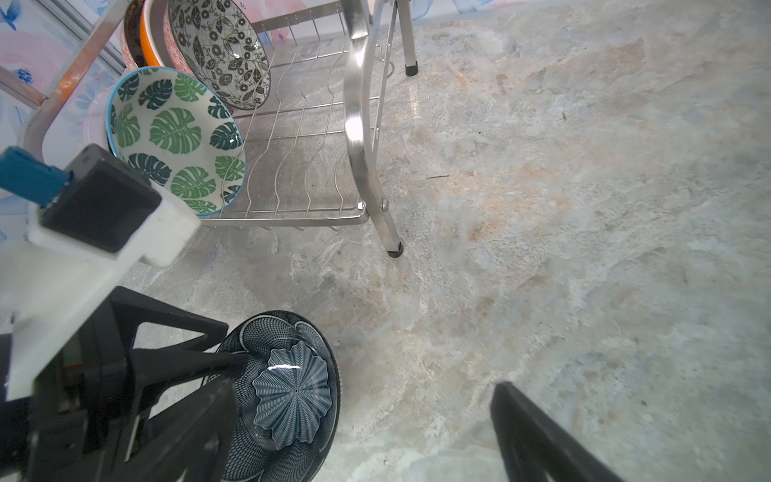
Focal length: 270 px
- Could you work out how far sideways the hand must move to line up with the dish rack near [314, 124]?
A. 6.3 centimetres to the left
B. 6.3 centimetres to the right
- A.
- Could you work out how far sideways the hand must move to line up with the green-leaf bowl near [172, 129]?
A. 19.4 centimetres to the right
B. 19.4 centimetres to the left
- B.
- Check the wrist cam and decide if the hand goes up or down to aim at the green-leaf bowl.
A. up
B. down
- A.
- Along the gripper frame's vertical axis, how far is the dish rack from where the gripper points?
A. 5.5 centimetres up
B. 5.5 centimetres down
- A.
- Distance from the jaw tips to the dish rack along the approach axis?
A. 67.2 centimetres
B. 32.8 centimetres
- B.
